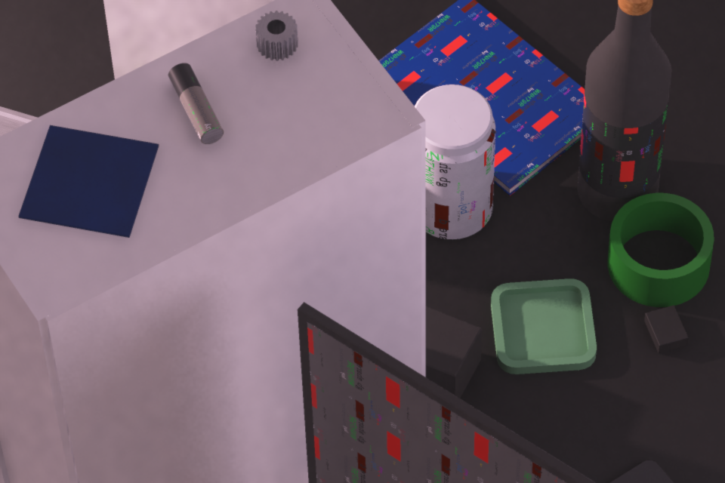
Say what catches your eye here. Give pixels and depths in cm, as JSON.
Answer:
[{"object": "book", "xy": [505, 79], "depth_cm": 290.7}, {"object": "tile", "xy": [89, 181], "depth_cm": 218.8}]

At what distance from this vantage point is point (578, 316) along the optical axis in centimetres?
276.7

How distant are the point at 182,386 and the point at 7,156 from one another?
9.05 inches

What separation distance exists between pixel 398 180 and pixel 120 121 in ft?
0.69

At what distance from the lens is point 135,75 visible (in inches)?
88.31

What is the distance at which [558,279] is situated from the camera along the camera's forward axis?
9.118 ft

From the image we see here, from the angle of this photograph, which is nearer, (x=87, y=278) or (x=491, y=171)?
(x=87, y=278)

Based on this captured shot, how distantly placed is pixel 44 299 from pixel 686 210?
833 millimetres

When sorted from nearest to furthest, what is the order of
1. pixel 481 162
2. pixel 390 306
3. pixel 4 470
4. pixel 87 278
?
pixel 87 278 < pixel 390 306 < pixel 4 470 < pixel 481 162

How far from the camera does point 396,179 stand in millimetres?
2246

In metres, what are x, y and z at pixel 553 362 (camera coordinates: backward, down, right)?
(-2.730, 0.109, 0.173)

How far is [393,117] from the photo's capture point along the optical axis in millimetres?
2218

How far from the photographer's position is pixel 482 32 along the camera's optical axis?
2.94 meters

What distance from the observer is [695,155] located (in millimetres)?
2868

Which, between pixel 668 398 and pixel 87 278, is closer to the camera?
pixel 87 278

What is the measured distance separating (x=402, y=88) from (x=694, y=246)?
0.32m

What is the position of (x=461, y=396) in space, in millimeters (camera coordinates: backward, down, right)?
(-2725, 140, 90)

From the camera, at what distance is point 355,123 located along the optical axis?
221.6 centimetres
